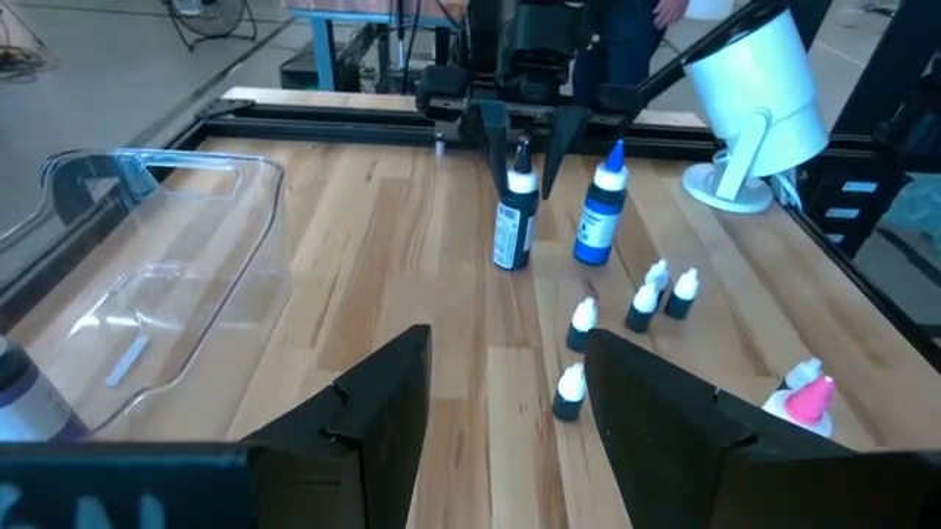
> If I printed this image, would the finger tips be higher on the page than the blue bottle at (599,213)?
No
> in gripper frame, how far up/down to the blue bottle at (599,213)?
Down 1.7 inches
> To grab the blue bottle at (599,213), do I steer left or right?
Right
